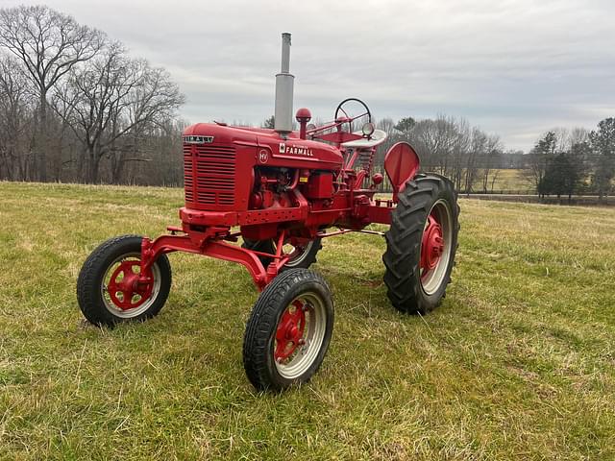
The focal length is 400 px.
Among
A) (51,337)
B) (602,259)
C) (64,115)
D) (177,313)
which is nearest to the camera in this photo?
(51,337)

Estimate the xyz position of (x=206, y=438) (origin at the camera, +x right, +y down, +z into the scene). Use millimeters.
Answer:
(-516, 1058, 2053)

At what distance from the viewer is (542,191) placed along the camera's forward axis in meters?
42.8

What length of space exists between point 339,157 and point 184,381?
240cm

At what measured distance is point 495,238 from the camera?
7777 mm

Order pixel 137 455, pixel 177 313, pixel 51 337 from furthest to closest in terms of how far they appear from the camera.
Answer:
pixel 177 313 > pixel 51 337 > pixel 137 455

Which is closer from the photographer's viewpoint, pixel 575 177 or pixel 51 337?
pixel 51 337

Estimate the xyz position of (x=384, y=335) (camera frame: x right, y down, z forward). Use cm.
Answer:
(64, 87, 333)

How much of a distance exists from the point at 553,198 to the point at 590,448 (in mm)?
48172

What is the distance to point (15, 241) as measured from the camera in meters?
5.79

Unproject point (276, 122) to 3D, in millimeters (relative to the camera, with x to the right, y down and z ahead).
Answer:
(-246, -851, 3176)

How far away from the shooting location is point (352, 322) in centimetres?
360

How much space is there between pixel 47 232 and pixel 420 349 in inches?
243

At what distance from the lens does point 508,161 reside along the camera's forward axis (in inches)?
2015

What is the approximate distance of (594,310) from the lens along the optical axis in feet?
13.7

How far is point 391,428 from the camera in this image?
220cm

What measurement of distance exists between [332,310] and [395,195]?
2002mm

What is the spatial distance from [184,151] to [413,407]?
2272mm

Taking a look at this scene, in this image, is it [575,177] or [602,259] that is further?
[575,177]

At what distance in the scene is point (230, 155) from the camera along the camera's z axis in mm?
2775

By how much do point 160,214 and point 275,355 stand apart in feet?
26.8

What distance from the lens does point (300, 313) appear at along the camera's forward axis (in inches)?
107

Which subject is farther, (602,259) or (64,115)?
(64,115)
